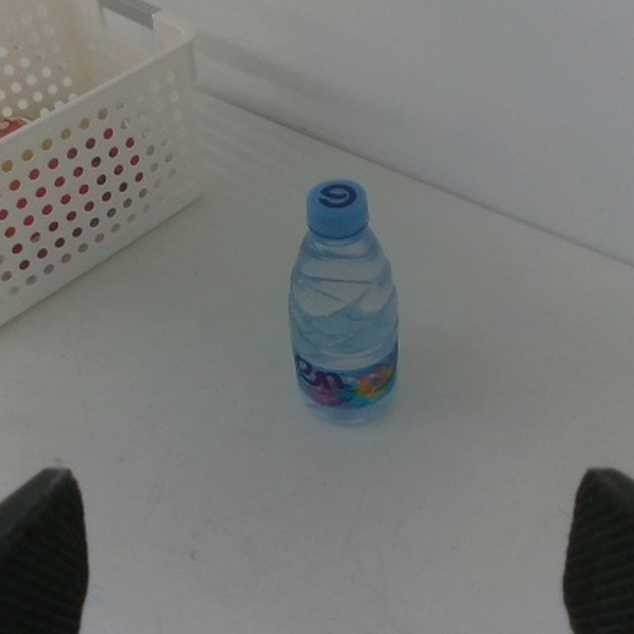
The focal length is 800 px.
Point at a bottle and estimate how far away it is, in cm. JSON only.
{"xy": [344, 293], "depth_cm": 42.0}
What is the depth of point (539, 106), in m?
0.55
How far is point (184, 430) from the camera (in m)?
0.51
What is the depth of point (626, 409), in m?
0.50
